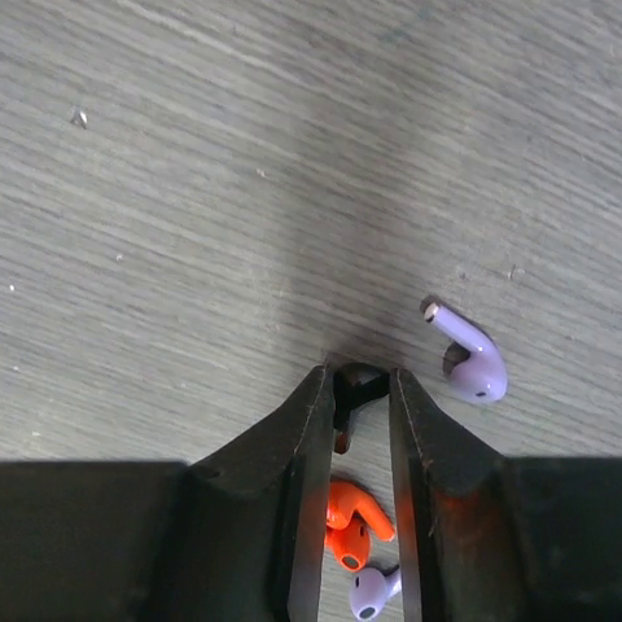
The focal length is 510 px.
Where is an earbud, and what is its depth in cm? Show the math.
Pixel: (477, 379)
Edges: (452, 311), (488, 402)
Size in pixels = sqrt((488 - 452)**2 + (402 - 311)**2) = 98 px
Actual size ~ 2.8 cm
Distance = focal length * actual size / size in pixels = 510 * 2.8 / 98 = 14.6 cm
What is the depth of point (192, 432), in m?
0.159
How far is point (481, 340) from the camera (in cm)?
14.2
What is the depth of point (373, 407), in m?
0.156
